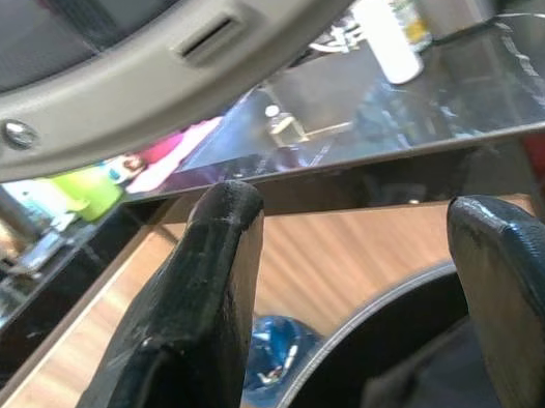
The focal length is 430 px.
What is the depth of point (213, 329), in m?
0.060
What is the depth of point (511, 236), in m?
0.075
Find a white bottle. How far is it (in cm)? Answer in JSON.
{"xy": [401, 65], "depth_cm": 67.0}
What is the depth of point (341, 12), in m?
0.125
